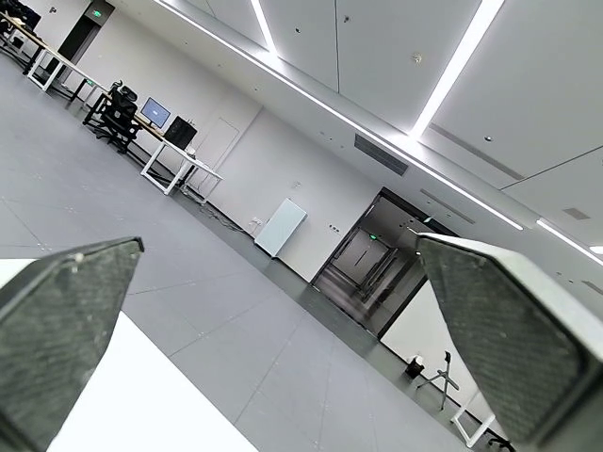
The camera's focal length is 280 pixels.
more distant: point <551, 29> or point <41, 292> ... point <551, 29>
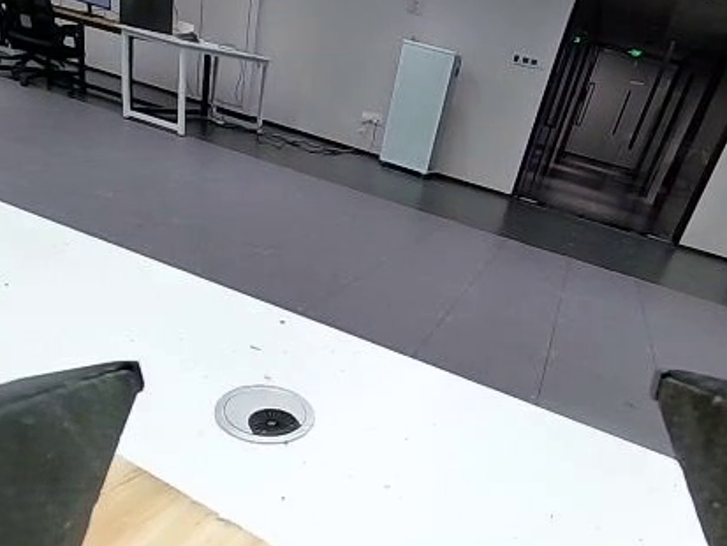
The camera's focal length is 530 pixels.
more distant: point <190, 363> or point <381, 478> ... point <190, 363>
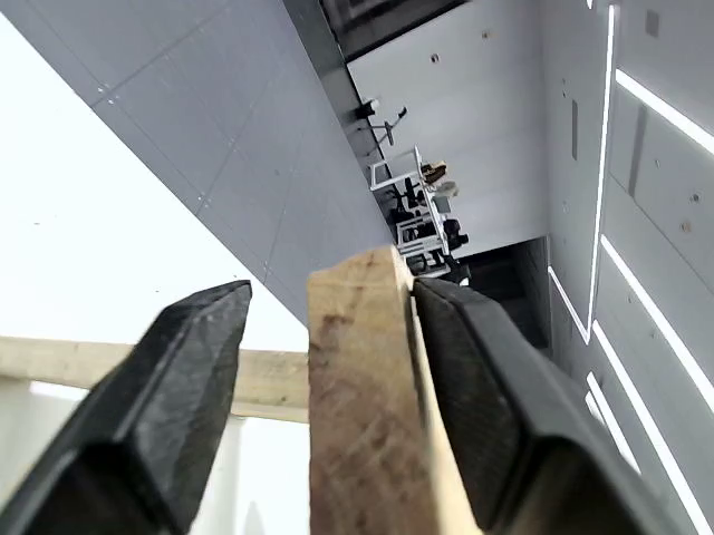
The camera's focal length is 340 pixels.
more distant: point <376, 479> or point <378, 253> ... point <378, 253>
